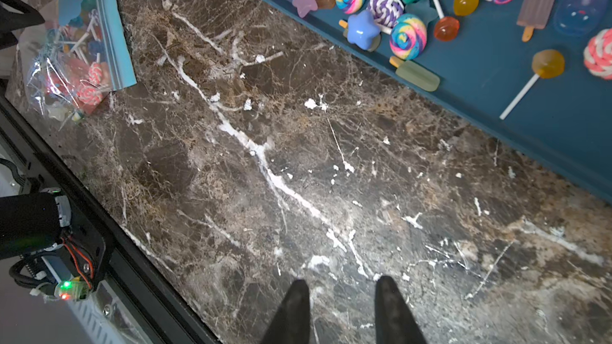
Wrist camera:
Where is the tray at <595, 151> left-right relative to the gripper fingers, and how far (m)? 0.135 m to the right
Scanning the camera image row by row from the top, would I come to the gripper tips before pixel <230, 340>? yes
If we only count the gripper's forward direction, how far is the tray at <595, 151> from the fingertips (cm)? 7.0 cm
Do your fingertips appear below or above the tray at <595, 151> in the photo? below
